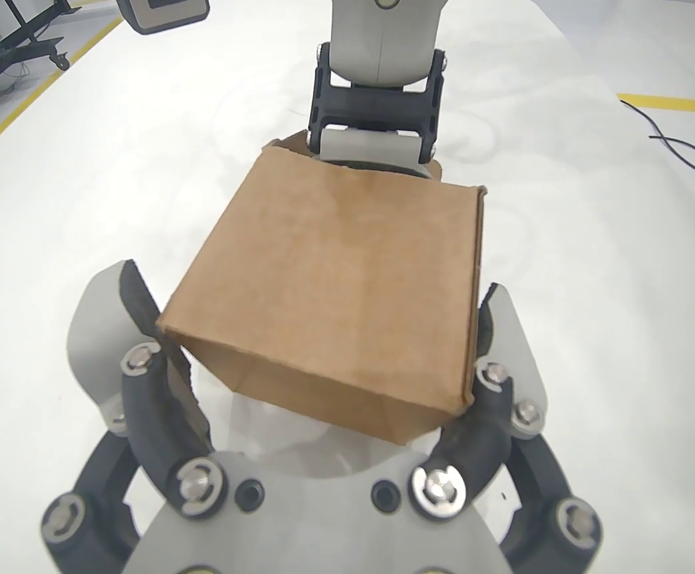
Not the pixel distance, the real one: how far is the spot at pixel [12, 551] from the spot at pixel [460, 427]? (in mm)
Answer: 186
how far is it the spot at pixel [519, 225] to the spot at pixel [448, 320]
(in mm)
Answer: 154
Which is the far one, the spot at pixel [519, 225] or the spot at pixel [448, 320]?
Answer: spot at pixel [519, 225]
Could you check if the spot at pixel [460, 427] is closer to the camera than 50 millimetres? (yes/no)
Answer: no
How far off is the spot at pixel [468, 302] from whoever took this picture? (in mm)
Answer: 95
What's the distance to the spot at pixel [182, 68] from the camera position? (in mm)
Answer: 314
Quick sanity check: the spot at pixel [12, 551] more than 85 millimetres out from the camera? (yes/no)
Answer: yes
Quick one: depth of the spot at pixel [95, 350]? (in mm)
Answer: 74
